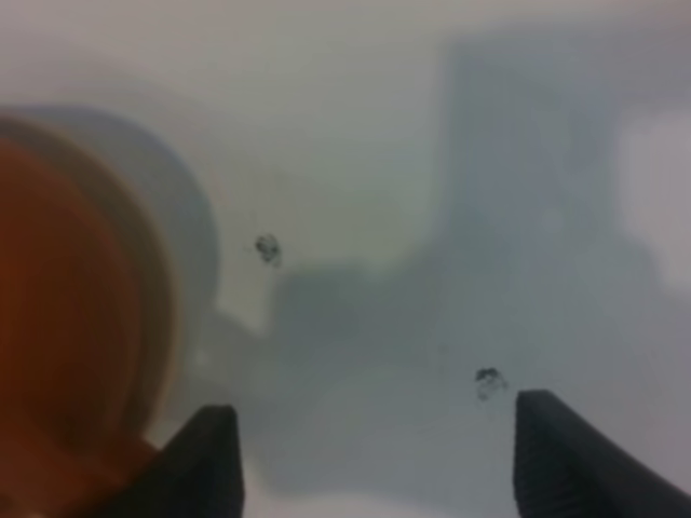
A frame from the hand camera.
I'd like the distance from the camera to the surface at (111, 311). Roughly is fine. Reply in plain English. That's 162 mm.
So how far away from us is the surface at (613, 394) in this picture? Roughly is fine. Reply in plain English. Its depth is about 188 mm.
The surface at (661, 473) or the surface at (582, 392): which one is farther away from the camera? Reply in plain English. Probably the surface at (582, 392).
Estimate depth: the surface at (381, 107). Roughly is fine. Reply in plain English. I'd estimate 190 mm.
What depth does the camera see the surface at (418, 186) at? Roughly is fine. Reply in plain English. Roughly 188 mm.
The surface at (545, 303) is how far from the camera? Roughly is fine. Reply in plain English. The surface at (545, 303) sits about 189 mm away.
